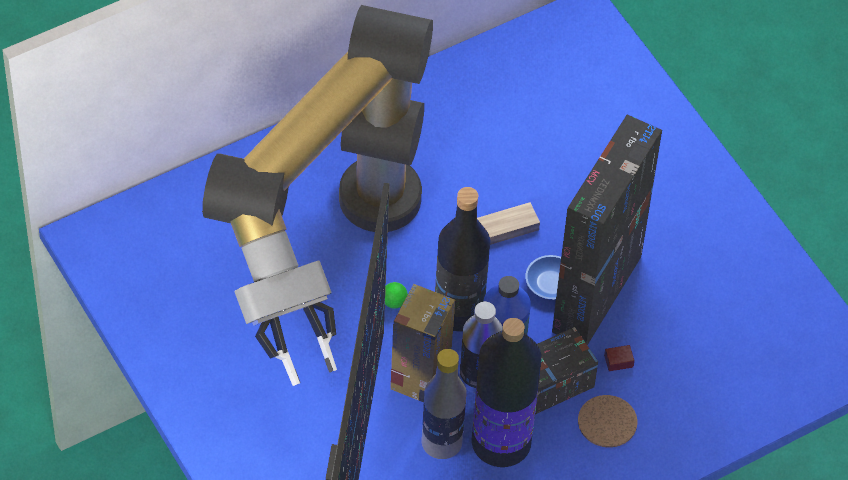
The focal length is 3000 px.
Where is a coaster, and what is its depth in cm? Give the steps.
Pixel: (607, 421)
Opposite edges: (578, 421), (636, 421)
Span in the image = 636 - 578 = 58 px
Real span ≈ 8.6 cm
Depth = focal length · real span / span in the image = 3000 · 8.6 / 58 = 444.8 cm
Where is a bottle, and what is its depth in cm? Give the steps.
Pixel: (506, 396)
Opposite edges: (476, 389), (536, 395)
Span in the image = √((536 - 476)² + (395 - 389)²) = 60 px
Real span ≈ 8.5 cm
Depth = focal length · real span / span in the image = 3000 · 8.5 / 60 = 425.0 cm
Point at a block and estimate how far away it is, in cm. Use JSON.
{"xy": [510, 223], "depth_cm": 459.2}
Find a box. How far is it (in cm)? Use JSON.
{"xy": [606, 228], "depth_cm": 425.4}
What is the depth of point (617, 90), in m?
4.770
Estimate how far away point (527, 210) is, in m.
4.607
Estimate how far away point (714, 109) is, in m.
5.600
